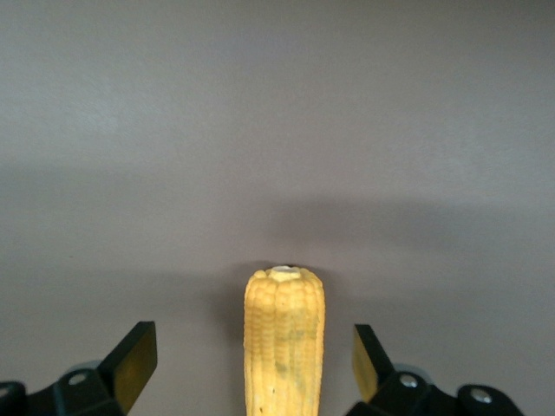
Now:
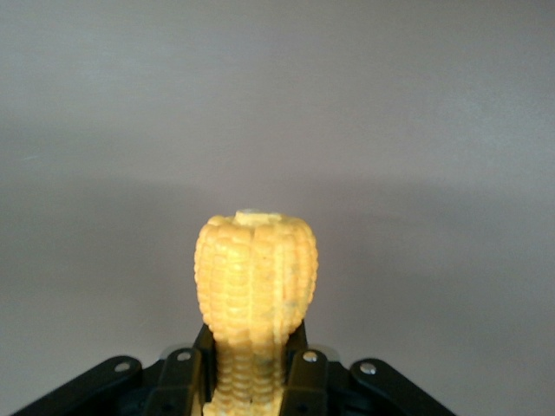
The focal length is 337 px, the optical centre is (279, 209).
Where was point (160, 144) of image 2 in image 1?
[111, 231]
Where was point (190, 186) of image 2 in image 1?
[148, 278]
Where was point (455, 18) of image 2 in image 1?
[436, 76]
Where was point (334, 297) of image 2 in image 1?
[327, 396]
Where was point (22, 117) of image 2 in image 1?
out of view
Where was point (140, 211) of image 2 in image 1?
[90, 309]
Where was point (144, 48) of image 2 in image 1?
[88, 126]
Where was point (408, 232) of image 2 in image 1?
[406, 314]
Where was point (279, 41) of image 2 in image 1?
[242, 110]
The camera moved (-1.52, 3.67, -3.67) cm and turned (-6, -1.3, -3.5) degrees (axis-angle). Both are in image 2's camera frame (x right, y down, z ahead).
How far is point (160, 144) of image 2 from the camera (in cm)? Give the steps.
In image 1: (111, 231)
Lens distortion: small
Corrected for the turn = (111, 231) rotated by (6, 1.3, 3.5) degrees = (120, 186)
Disparity in y = 186 - 144 = 42 px
Pixels from centre = 186 - 209 = -23 px
Depth = (focal length * move down - pixels from centre * move ahead) / disparity = (337 * 3.67 - (-23) * (-3.67)) / 42 = (1236.79 - 84.41) / 42 = 1152.38 / 42 = 27.4 cm
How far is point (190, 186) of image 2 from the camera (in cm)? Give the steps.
In image 1: (148, 278)
Lens distortion: small
Corrected for the turn = (148, 278) rotated by (6, 1.3, 3.5) degrees = (156, 234)
Disparity in y = 234 - 186 = 48 px
Pixels from centre = 234 - 209 = 25 px
Depth = (focal length * move down - pixels from centre * move ahead) / disparity = (337 * 3.67 - 25 * (-3.67)) / 48 = (1236.79 - (-91.75)) / 48 = 1328.54 / 48 = 27.7 cm
